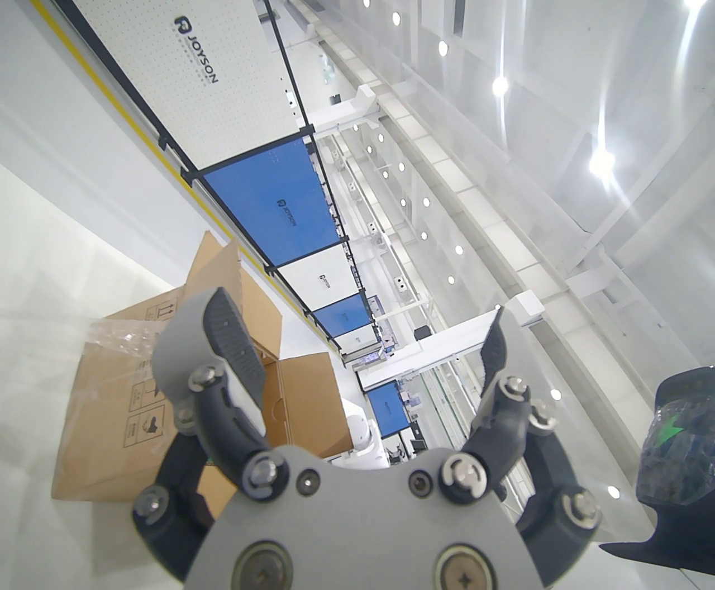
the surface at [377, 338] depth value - 6.50m.
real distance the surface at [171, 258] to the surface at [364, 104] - 7.75m.
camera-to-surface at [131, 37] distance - 1.44m.
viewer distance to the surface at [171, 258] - 1.68m.
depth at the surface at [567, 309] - 6.03m.
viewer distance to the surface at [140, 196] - 1.57m.
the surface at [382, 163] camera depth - 8.73m.
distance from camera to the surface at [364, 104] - 7.34m.
